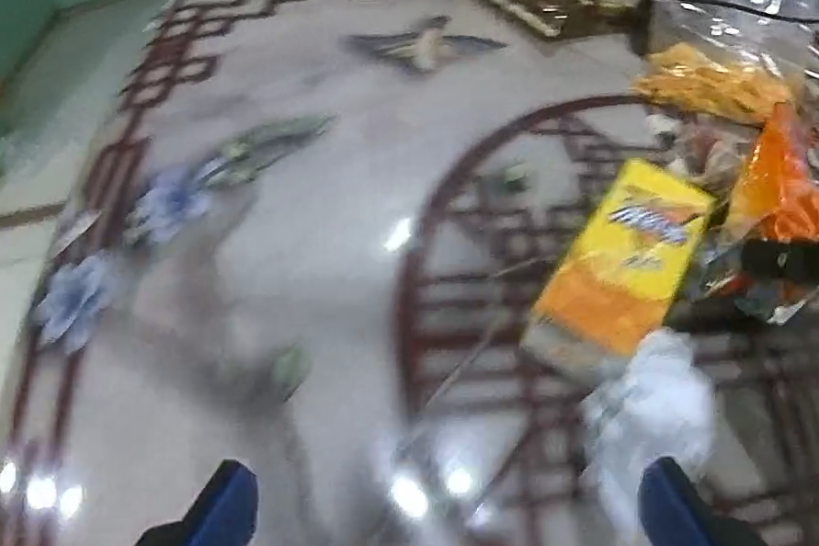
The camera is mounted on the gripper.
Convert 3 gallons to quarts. 12 quarts
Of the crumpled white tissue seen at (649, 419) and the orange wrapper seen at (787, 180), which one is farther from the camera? The orange wrapper.
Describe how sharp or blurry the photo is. The photo is quite blurry, as if the camera was moving.
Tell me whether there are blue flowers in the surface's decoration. Yes, blue flowers decorate the surface near its left edge.
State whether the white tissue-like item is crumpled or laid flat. Crumpled
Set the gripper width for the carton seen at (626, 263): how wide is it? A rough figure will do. Around 6 cm.
